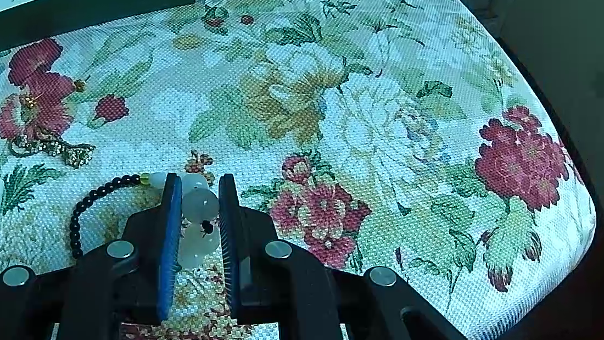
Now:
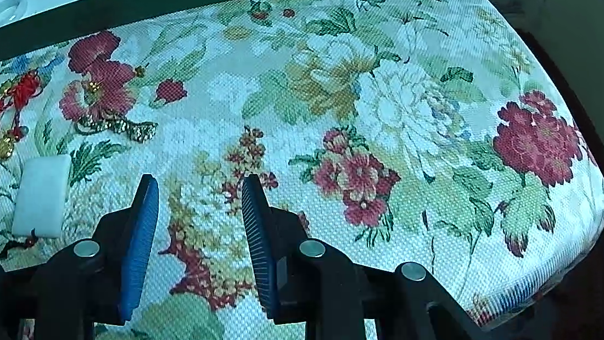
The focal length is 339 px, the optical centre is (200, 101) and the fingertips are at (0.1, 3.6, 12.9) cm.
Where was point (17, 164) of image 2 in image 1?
out of view
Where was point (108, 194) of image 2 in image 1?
[41, 226]
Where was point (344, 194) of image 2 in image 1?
[305, 231]
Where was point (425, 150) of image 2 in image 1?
[400, 178]
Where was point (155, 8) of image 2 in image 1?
[102, 13]
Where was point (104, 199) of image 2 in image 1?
[36, 232]
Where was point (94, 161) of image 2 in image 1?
[27, 188]
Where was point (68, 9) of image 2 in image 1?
[13, 13]
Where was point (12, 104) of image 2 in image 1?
out of view
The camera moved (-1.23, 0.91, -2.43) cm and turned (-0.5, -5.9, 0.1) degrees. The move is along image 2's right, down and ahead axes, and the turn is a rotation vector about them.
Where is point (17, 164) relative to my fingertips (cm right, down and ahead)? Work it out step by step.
Match in image 1: out of view, so can't triangulate
Depth ≈ 20.6 cm
Right of the camera ≈ -12.6 cm
Down from the camera ≈ 4.4 cm
From the fingertips = (right, down, depth) - fingertips = (-12.6, 4.4, 20.6) - (0.1, 3.6, 12.9) = (-12.7, 0.8, 7.7) cm
Is that point where the fingertips would close? no
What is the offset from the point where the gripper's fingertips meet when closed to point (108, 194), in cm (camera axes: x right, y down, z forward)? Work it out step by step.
Match in image 1: (41, 226)
Lens distortion: too large to triangulate
Depth ≈ 18.0 cm
Right of the camera ≈ -5.1 cm
Down from the camera ≈ 5.2 cm
From the fingertips = (right, down, depth) - fingertips = (-5.1, 5.2, 18.0) - (0.1, 3.6, 12.9) = (-5.2, 1.6, 5.1) cm
Is that point where the fingertips would close? no
